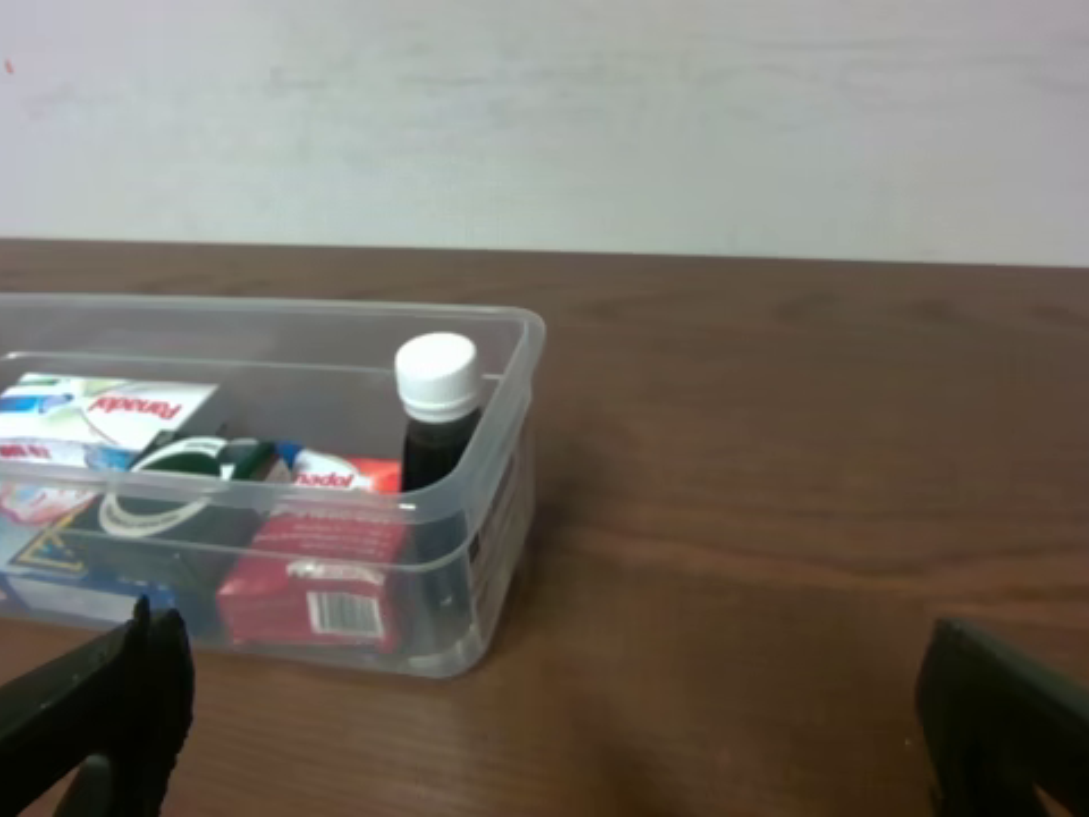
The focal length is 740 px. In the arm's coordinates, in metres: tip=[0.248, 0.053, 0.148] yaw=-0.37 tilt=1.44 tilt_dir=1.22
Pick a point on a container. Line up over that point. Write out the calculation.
Container: at (296, 355)
Spot straight below the gripper: below the picture
Error right in the picture ≈ -0.135 m
Error up in the picture ≈ 0.248 m
Picture right, in the arm's axes = (cos(yaw), sin(yaw)) = (cos(-0.37), sin(-0.37)) = (0.932, -0.362)
Picture up, in the arm's axes = (-sin(yaw), cos(yaw)) = (0.362, 0.932)
Move = error right * picture right + error up * picture up = -0.135 * (0.932, -0.362) + 0.248 * (0.362, 0.932) = (-0.036, 0.280) m
Target = tip + move = (0.248, 0.053) + (-0.036, 0.280) = (0.212, 0.333) m
Length of the move = sqrt((-0.036)^2 + 0.280^2) = 0.282 m
Lined up to begin with (within 0.02 m)? 0.282 >= 0.02, so no
